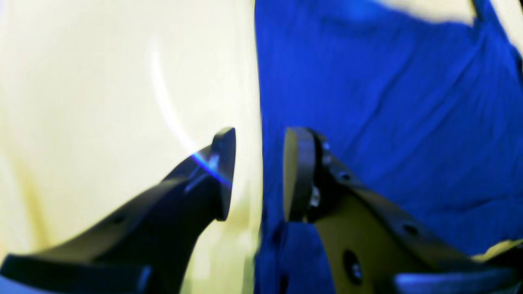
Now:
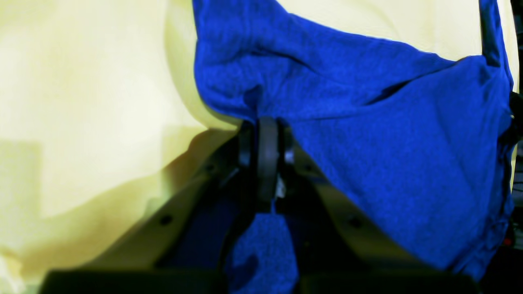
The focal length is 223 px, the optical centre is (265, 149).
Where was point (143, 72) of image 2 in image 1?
out of view
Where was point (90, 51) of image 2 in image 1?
out of view
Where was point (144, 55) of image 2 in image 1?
out of view
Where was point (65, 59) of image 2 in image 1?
out of view
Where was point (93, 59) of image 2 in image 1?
out of view
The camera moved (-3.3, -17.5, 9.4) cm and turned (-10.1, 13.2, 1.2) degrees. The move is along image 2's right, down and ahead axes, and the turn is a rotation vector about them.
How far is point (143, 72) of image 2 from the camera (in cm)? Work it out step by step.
In image 1: out of view, so can't triangulate
Depth ≈ 9.7 cm
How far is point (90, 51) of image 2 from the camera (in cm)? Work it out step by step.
In image 1: out of view, so can't triangulate
Depth ≈ 8.6 cm
